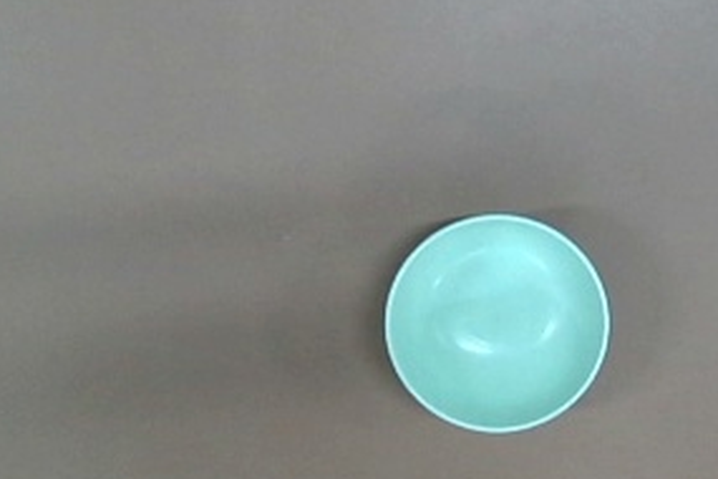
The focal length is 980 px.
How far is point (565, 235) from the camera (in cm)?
63.4
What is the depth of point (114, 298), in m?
0.632
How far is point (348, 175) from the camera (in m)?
0.625
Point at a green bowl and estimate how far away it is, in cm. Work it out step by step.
Pixel: (500, 303)
Endpoints: (386, 323), (608, 323)
Apparent size = 608 - 386 = 222 px
True size ≈ 13.6 cm
Depth = focal length · true size / apparent size = 980 · 13.6 / 222 = 60.0 cm
